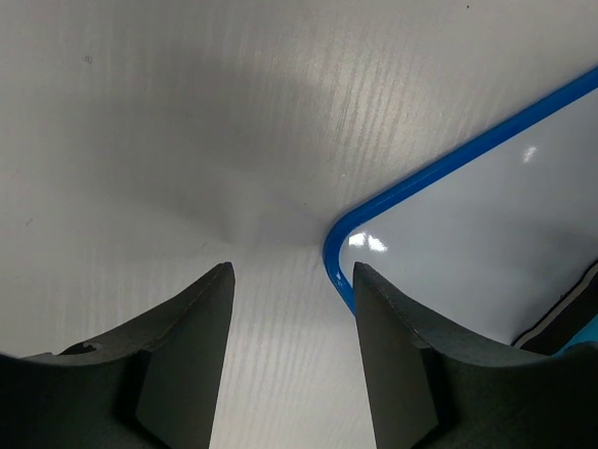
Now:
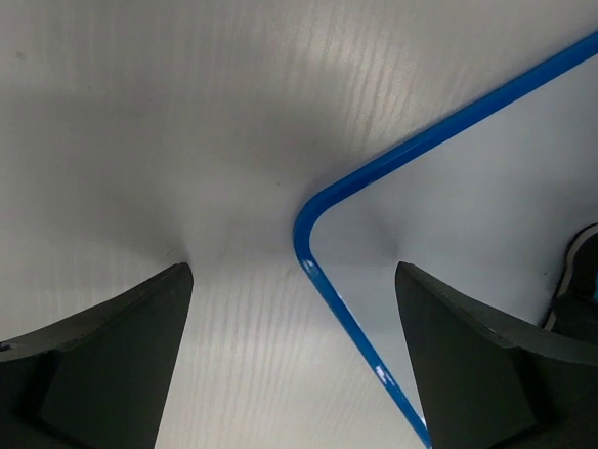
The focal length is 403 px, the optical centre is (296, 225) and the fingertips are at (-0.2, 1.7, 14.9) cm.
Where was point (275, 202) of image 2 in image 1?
[308, 219]
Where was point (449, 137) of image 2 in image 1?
[456, 168]
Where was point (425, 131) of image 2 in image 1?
[435, 162]
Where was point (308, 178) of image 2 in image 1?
[337, 199]
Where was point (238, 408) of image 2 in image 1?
[261, 400]
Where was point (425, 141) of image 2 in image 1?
[435, 172]
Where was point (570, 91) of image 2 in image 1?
[571, 126]
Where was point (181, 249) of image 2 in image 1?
[214, 245]
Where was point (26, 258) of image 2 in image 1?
[74, 248]
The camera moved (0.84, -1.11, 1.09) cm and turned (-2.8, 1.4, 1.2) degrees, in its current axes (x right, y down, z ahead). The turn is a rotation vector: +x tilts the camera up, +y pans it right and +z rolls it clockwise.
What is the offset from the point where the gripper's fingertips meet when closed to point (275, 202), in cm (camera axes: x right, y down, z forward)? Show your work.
Match in image 1: (308, 219)
Lens distortion: small
Without the rotation = (308, 219) rotated by (2.8, -1.4, -1.2) degrees = (298, 199)
Parallax in x = 298 - 275 = 23 px
Pixels from centre = 298 - 296 = 2 px
Depth = (focal length · move right - pixels from centre · move ahead) / parallax = (403 · 0.84 - 2 · 1.09) / 23 = (338.52 - 2.18) / 23 = 336.34 / 23 = 14.6 cm
Right of the camera = (x - centre x) · depth / focal length = (275 - 296) · 14.6 / 403 = -0.8 cm
Down from the camera = (y - centre y) · depth / focal length = (202 - 225) · 14.6 / 403 = -0.8 cm
From the fingertips = (right, down, depth) - fingertips = (-0.8, -0.8, 14.6) - (-0.2, 1.7, 14.9) = (-0.6, -2.5, -0.3) cm
Would the fingertips close on that exact spot? no
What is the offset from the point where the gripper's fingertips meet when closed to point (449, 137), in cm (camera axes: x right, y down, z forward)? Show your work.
Match in image 1: (456, 168)
Lens distortion: small
Without the rotation = (456, 168) rotated by (2.8, -1.4, -1.2) degrees = (445, 145)
Parallax in y = 145 - 137 = 8 px, too small to triangulate
Depth by eye ≈ 13.6 cm
Right of the camera = (x - centre x) · depth / focal length = (449 - 296) · 13.6 / 403 = 5.2 cm
Down from the camera = (y - centre y) · depth / focal length = (137 - 225) · 13.6 / 403 = -3.0 cm
From the fingertips = (right, down, depth) - fingertips = (5.2, -3.0, 13.6) - (-0.2, 1.7, 14.9) = (5.4, -4.7, -1.3) cm
Would the fingertips close on that exact spot? no
